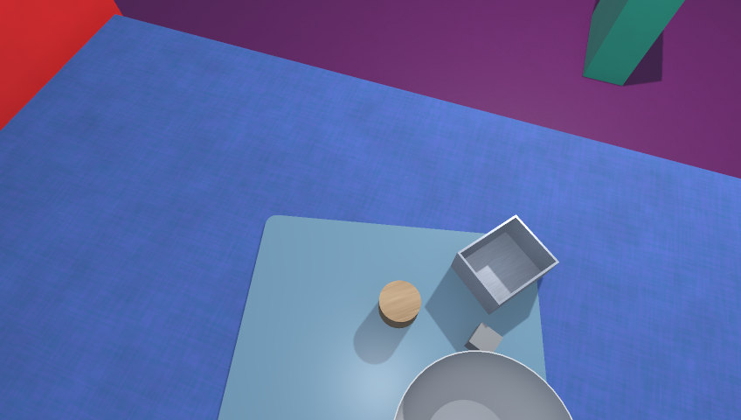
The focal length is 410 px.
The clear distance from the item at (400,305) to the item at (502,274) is 0.06 m.
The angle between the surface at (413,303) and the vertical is 90°.
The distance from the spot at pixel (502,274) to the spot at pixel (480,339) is 0.09 m.
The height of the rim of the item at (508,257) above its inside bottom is 0.04 m.
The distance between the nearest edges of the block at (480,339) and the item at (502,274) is 0.02 m.
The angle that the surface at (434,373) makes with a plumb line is 20°.
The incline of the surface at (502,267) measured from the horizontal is 0°.
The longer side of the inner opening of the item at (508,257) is 0.08 m.
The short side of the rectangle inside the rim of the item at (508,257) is 0.06 m.
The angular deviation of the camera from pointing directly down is 28°.
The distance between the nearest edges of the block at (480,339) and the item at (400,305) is 0.06 m.
